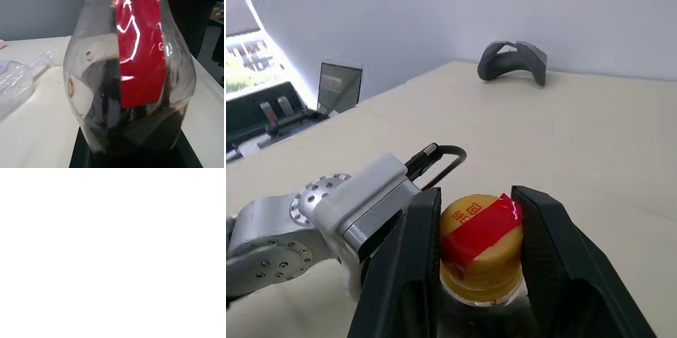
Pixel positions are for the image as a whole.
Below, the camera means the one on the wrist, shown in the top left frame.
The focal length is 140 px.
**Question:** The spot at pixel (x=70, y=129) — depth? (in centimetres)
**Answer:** I'd estimate 18.6 cm.

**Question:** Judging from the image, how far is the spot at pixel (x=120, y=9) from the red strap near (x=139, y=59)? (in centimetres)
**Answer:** My estimate is 3.4 cm.

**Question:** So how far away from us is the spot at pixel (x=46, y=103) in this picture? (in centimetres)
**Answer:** Close to 23.3 cm.

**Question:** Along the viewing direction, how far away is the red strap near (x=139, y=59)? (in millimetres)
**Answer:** About 82 mm from the camera.

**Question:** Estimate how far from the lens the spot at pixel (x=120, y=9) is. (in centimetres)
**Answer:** 8.6 cm from the camera.

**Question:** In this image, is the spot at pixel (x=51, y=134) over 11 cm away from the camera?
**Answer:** Yes.

